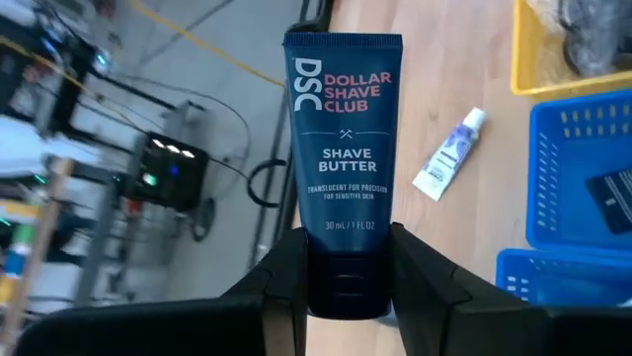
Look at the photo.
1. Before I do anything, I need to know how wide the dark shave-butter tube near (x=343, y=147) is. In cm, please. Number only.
3.2
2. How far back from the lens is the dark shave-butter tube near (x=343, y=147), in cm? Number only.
10.5
